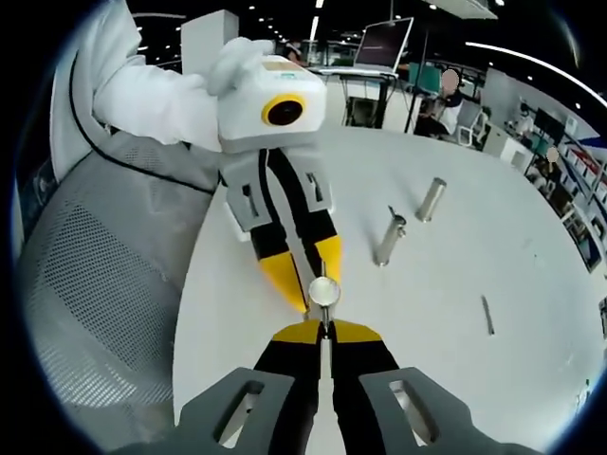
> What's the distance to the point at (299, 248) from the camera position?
0.219 metres
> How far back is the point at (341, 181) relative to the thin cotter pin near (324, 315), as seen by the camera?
0.193 metres
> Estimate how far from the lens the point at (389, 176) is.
0.333 metres
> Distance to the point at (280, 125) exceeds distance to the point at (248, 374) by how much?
0.062 metres
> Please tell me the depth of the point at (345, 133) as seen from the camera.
0.467 metres
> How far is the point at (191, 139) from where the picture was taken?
0.157 metres
